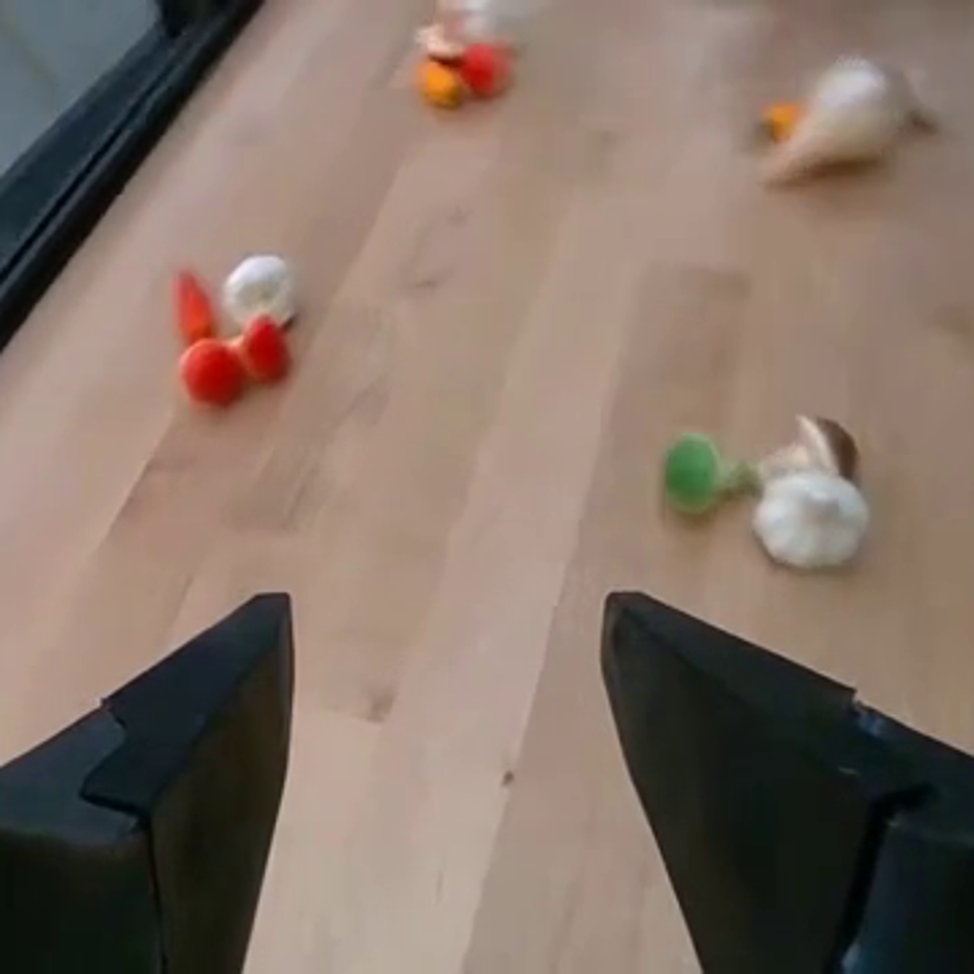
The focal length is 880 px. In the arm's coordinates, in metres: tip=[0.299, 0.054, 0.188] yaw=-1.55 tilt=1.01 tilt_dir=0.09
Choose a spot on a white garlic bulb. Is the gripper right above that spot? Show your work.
White garlic bulb: pixel (810, 515)
Going straight down, the gripper lands at: (479, 956)
Error right in the image ≈ 0.126 m
Error up in the image ≈ 0.129 m
Image right, in the arm's axes = (cos(yaw), sin(yaw)) = (cos(-1.55), sin(-1.55)) = (0.021, -1.000)
Image up, in the arm's axes = (-sin(yaw), cos(yaw)) = (1.000, 0.021)
Move = error right * image right + error up * image up = 0.126 * (0.021, -1.000) + 0.129 * (1.000, 0.021) = (0.132, -0.123) m
Goal = tip + move = (0.299, 0.054) + (0.132, -0.123) = (0.431, -0.069) m
Distance to move = sqrt(0.132^2 + (-0.123)^2) = 0.180 m
Lined up (within 0.02 m)? 0.180 >= 0.02, so no
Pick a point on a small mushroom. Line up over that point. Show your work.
Small mushroom: pixel (823, 450)
Going straight down, the gripper lands at: (479, 956)
Error right in the image ≈ 0.138 m
Error up in the image ≈ 0.156 m
Image right, in the arm's axes = (cos(yaw), sin(yaw)) = (cos(-1.55), sin(-1.55)) = (0.021, -1.000)
Image up, in the arm's axes = (-sin(yaw), cos(yaw)) = (1.000, 0.021)
Move = error right * image right + error up * image up = 0.138 * (0.021, -1.000) + 0.156 * (1.000, 0.021) = (0.159, -0.135) m
Goal = tip + move = (0.299, 0.054) + (0.159, -0.135) = (0.458, -0.081) m
Distance to move = sqrt(0.159^2 + (-0.135)^2) = 0.209 m
Lined up to begin with (within 0.02 m)? 0.209 >= 0.02, so no
